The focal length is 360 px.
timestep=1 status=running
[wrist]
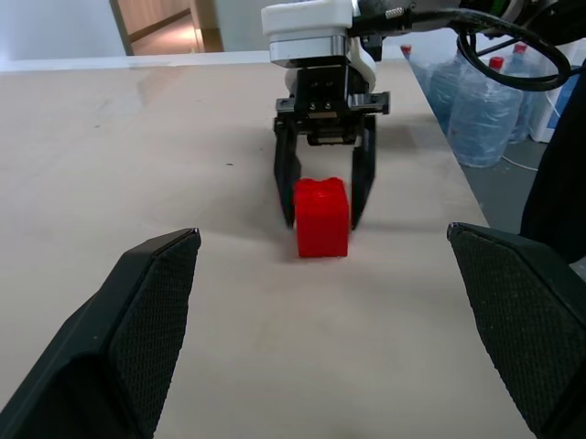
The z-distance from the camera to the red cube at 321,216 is 21 cm.
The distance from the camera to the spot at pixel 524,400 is 7 cm.
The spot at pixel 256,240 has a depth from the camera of 25 cm.
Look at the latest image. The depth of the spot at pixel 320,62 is 21 cm.
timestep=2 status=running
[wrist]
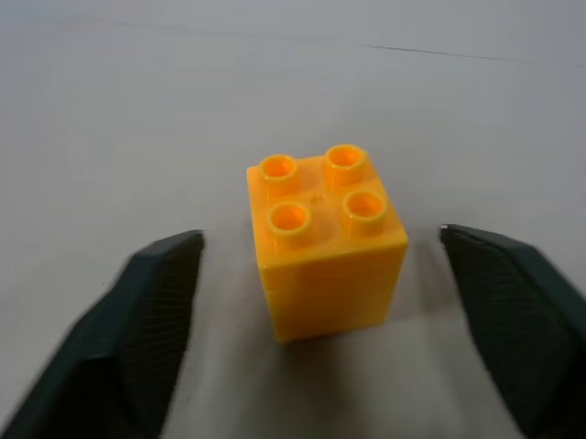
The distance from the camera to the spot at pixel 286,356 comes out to 10 cm.
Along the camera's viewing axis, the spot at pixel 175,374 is 7 cm out.
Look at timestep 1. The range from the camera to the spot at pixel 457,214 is 26 cm.
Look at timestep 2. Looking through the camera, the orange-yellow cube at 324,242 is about 8 cm away.
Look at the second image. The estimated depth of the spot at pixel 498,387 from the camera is 7 cm.
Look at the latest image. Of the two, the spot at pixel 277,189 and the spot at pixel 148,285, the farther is the spot at pixel 277,189.
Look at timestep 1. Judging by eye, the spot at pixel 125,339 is 6 cm from the camera.
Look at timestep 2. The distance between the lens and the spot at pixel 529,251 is 7 cm.
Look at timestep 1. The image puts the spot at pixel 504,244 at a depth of 8 cm.
